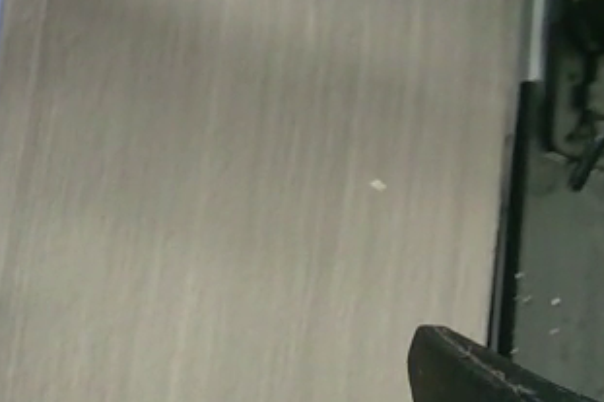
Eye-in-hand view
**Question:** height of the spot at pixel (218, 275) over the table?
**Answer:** It's 0.000 m up.

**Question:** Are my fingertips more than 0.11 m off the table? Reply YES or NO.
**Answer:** YES

